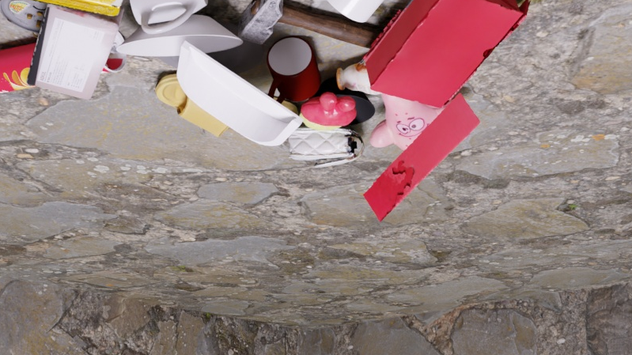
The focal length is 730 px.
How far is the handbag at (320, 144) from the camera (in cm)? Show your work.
Edge pixels: (287, 144), (363, 147)
Physical span ≈ 14.0 cm
Apparent span = √((363 - 287)² + (147 - 144)²) = 76 px
Depth = focal length · physical span / apparent span = 730 · 14.0 / 76 = 134.5 cm
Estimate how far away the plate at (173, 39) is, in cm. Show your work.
Edge pixels: (117, 50), (239, 38)
Physical span ≈ 17.4 cm
Apparent span = √((239 - 117)² + (50 - 38)²) = 123 px
Depth = focal length · physical span / apparent span = 730 · 17.4 / 123 = 103.3 cm
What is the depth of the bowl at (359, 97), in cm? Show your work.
Edge pixels: (322, 81), (370, 118)
Physical span ≈ 10.4 cm
Apparent span = √((370 - 322)² + (118 - 81)²) = 61 px
Depth = focal length · physical span / apparent span = 730 · 10.4 / 61 = 124.5 cm
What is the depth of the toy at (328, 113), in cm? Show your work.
Edge pixels: (300, 111), (356, 111)
Physical span ≈ 9.1 cm
Apparent span = 356 - 300 = 56 px
Depth = focal length · physical span / apparent span = 730 · 9.1 / 56 = 118.6 cm
